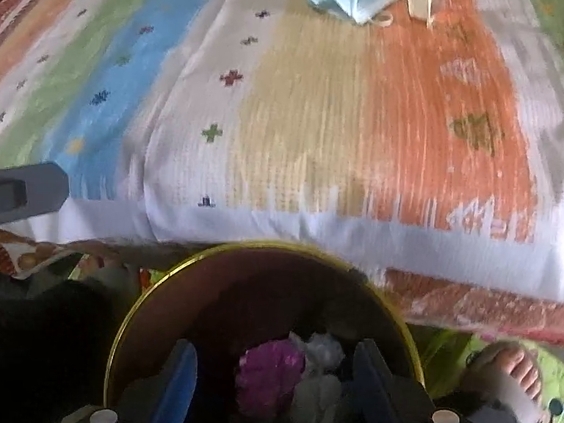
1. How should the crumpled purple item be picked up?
It should be grasped gently from above, with care taken not to strike the rim of the container.
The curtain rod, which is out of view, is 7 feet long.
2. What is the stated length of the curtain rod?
The curtain rod is stated to be 7 feet long.
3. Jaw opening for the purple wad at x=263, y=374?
about 3.1 in
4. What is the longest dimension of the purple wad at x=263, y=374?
about 4.5 in
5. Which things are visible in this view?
Visible are a striped cloth, a round bin-like container, crumpled wads, two gripper fingers, part of a grey object and a person's bare foot.
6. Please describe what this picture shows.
The picture shows a round, dark container with a yellow rim holding crumpled purple and whitish wads, positioned between two gripper fingers beside a surface covered with a colourful striped cloth.
